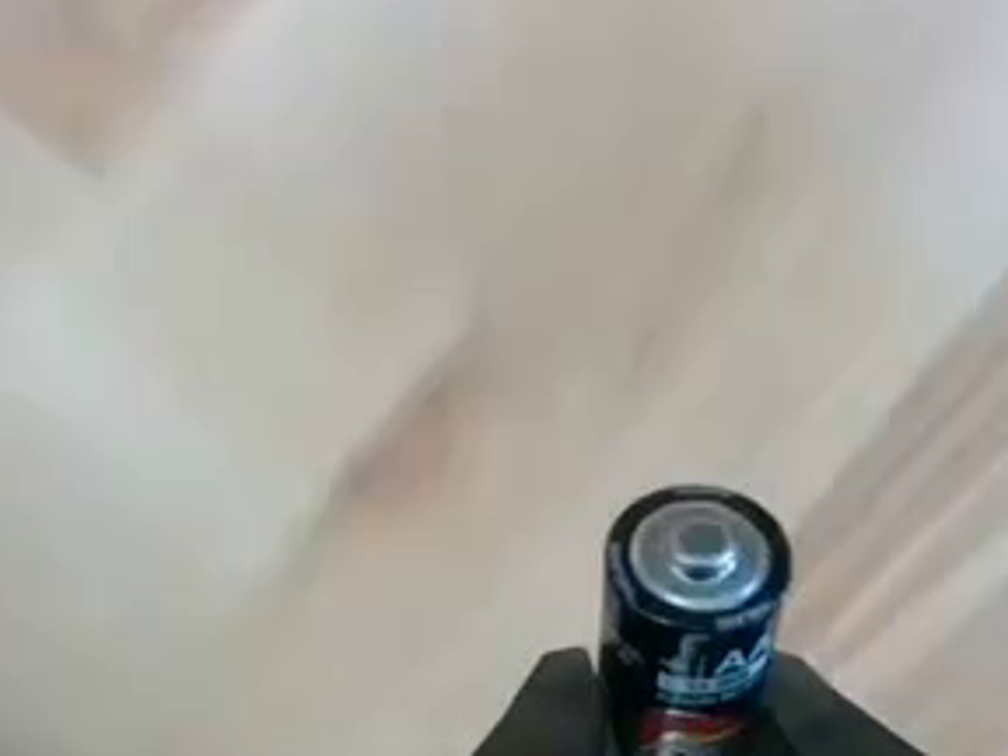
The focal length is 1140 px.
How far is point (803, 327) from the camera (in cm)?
14.3
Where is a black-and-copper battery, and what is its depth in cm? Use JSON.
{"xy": [680, 631], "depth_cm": 8.4}
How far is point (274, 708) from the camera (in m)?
0.165
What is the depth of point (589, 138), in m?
0.129
